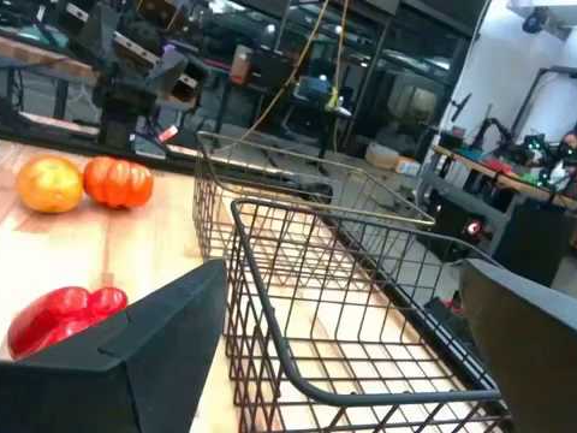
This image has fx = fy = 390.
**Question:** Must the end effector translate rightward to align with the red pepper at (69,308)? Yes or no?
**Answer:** No.

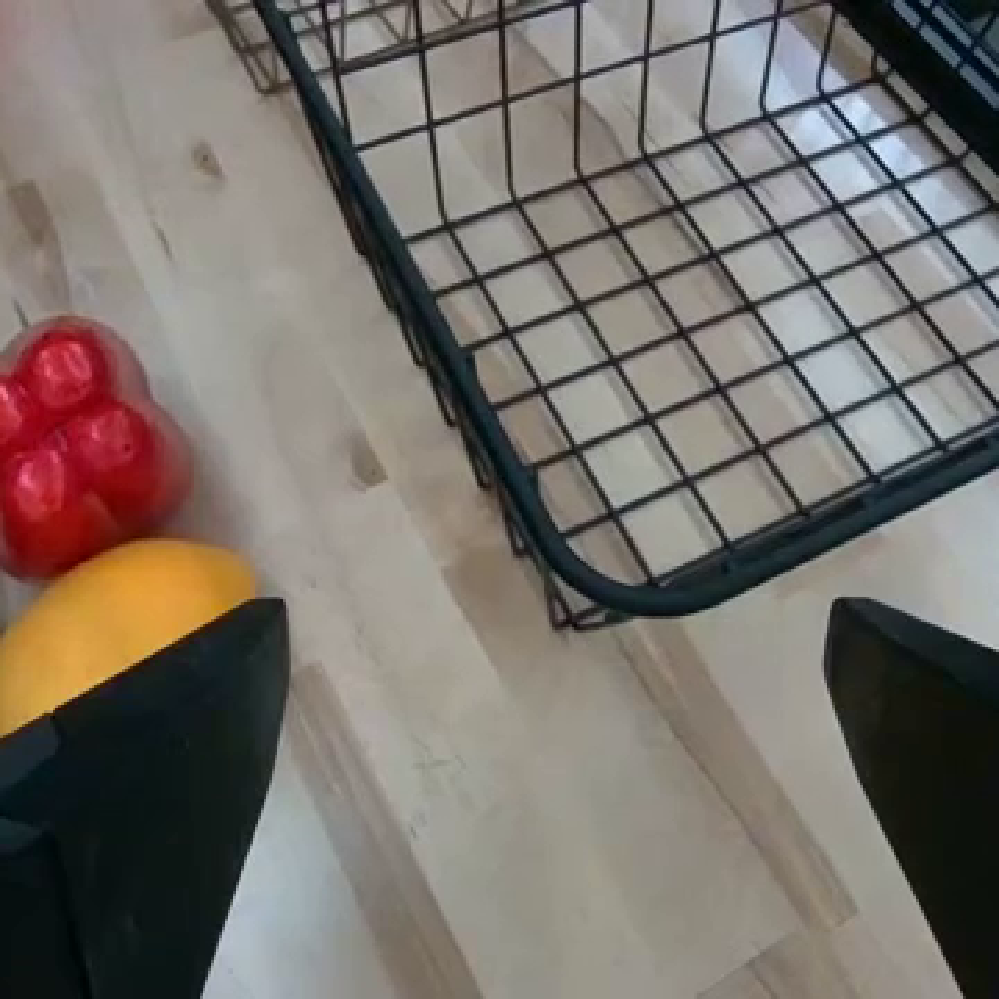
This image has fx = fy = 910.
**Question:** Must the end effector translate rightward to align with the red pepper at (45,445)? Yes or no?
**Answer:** No.

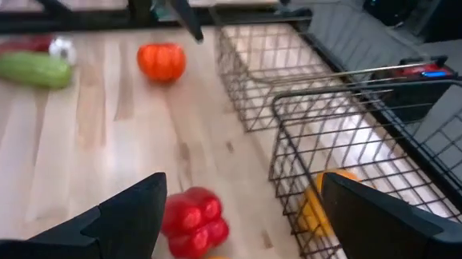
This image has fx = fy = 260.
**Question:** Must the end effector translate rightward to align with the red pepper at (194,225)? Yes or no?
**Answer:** No.

